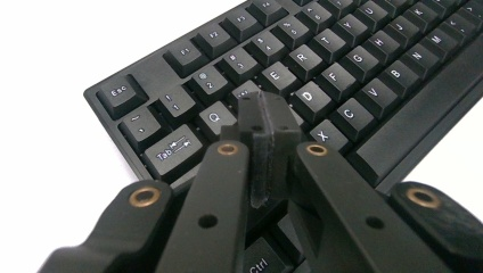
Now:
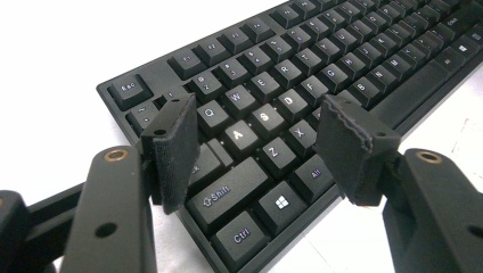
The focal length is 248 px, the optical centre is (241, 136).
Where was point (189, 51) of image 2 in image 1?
[188, 42]
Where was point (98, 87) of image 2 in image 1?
[85, 92]
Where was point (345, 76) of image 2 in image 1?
[376, 61]
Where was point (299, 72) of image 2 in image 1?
[318, 59]
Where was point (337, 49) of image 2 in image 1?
[364, 27]
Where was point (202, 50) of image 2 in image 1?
[202, 40]
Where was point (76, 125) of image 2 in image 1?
[67, 137]
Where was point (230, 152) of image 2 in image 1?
hidden
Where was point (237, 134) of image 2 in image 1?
hidden
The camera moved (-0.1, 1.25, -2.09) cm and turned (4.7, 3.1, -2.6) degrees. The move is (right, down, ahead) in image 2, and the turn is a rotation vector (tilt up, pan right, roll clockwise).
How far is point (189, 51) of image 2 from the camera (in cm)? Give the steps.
Match in image 1: (188, 42)
Lens distortion: small
Corrected for the turn = (188, 42) rotated by (-4.7, -3.1, 2.6) degrees = (179, 61)
Shift in x = 179 - 189 = -10 px
Pixels from centre = 179 - 241 = -62 px
Depth = (focal length · move right - pixels from centre · move ahead) / shift = (248 · (-0.1) - (-62) · (-2.09)) / (-10) = (-24.8 - 129.58) / (-10) = -154.38 / (-10) = 15.4 cm
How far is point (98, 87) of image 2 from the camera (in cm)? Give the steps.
Match in image 1: (85, 92)
Lens distortion: small
Corrected for the turn = (85, 92) rotated by (-4.7, -3.1, 2.6) degrees = (70, 104)
Shift in x = 70 - 98 = -28 px
Pixels from centre = 70 - 241 = -171 px
Depth = (focal length · move right - pixels from centre · move ahead) / shift = (248 · (-0.1) - (-171) · (-2.09)) / (-28) = (-24.8 - 357.39) / (-28) = -382.19 / (-28) = 13.6 cm
